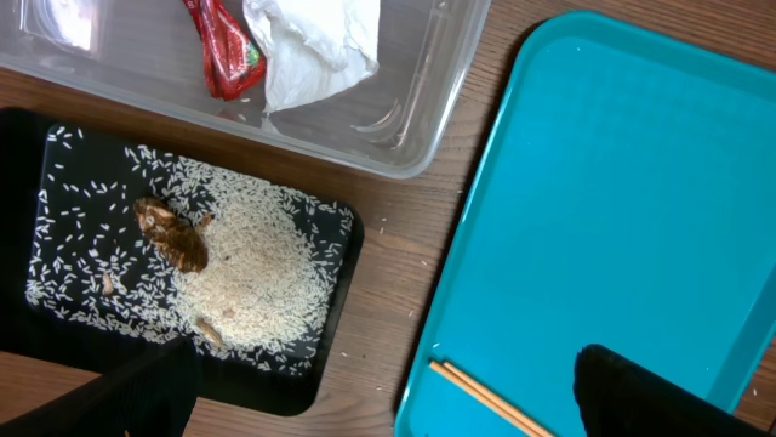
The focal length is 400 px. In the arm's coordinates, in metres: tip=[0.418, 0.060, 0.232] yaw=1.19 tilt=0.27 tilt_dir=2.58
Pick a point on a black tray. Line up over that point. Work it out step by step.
Black tray: pixel (295, 386)
Where the gripper would land: (374, 206)
Gap right in the picture ≈ -0.070 m
Gap up in the picture ≈ -0.164 m
Picture right, in the arm's axes = (cos(yaw), sin(yaw)) = (cos(1.19), sin(1.19)) = (0.372, 0.928)
Picture up, in the arm's axes = (-sin(yaw), cos(yaw)) = (-0.928, 0.372)
Move = gap right × picture right + gap up × picture up = -0.070 × (0.372, 0.928) + (-0.164) × (-0.928, 0.372) = (0.126, -0.126) m
New position = tip + move = (0.418, 0.060) + (0.126, -0.126) = (0.544, -0.066) m
Distance to move = √(0.126² + (-0.126)²) = 0.178 m
Lined up before moving (within 0.02 m)? 0.178 ≥ 0.02, so no
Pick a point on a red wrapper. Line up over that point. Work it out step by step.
Red wrapper: pixel (224, 55)
Where the gripper would land: (374, 206)
Gap right in the picture ≈ -0.105 m
Gap up in the picture ≈ 0.110 m
Picture right, in the arm's axes = (cos(yaw), sin(yaw)) = (cos(1.19), sin(1.19)) = (0.372, 0.928)
Picture up, in the arm's axes = (-sin(yaw), cos(yaw)) = (-0.928, 0.372)
Move = gap right × picture right + gap up × picture up = -0.105 × (0.372, 0.928) + 0.110 × (-0.928, 0.372) = (-0.141, -0.057) m
New position = tip + move = (0.418, 0.060) + (-0.141, -0.057) = (0.277, 0.003) m
Distance to move = √((-0.141)² + (-0.057)²) = 0.152 m
Lined up before moving (within 0.02 m)? 0.152 ≥ 0.02, so no
